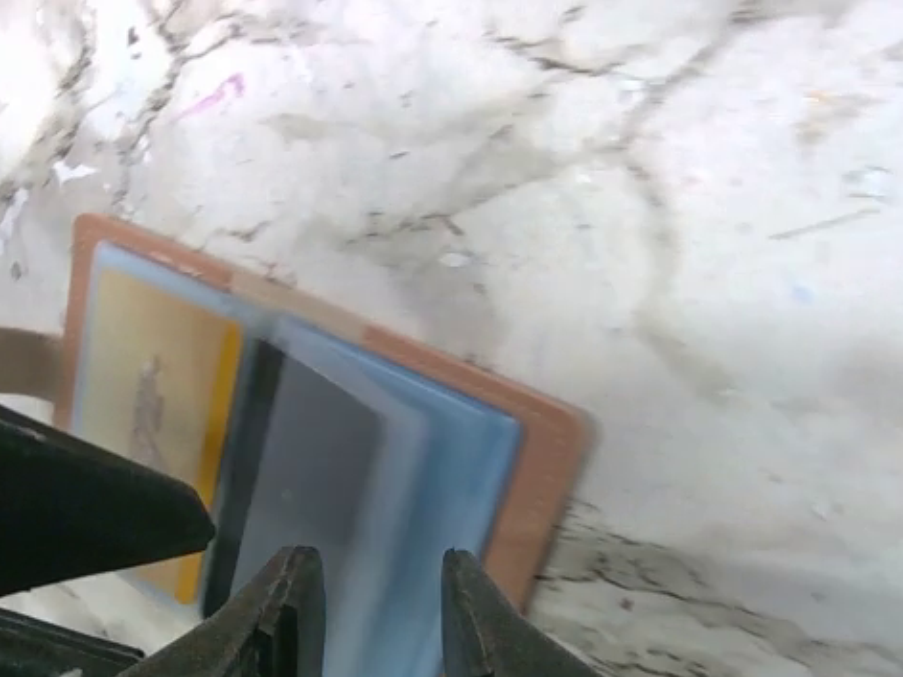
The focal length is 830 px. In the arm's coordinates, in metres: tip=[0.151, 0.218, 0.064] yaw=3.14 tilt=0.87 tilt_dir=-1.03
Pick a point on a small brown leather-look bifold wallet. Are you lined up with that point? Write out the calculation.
Small brown leather-look bifold wallet: pixel (355, 447)
Spot straight below the gripper: (501, 516)
Error right in the picture ≈ -0.038 m
Error up in the picture ≈ 0.014 m
Picture right, in the arm's axes = (cos(yaw), sin(yaw)) = (cos(3.14), sin(3.14)) = (-1.000, 0.002)
Picture up, in the arm's axes = (-sin(yaw), cos(yaw)) = (-0.002, -1.000)
Move = error right × picture right + error up × picture up = -0.038 × (-1.000, 0.002) + 0.014 × (-0.002, -1.000) = (0.038, -0.014) m
Target = tip + move = (0.151, 0.218) + (0.038, -0.014) = (0.189, 0.204) m
Length of the move = √(0.038² + (-0.014)²) = 0.040 m
Lined up (within 0.02 m)? 0.040 ≥ 0.02, so no
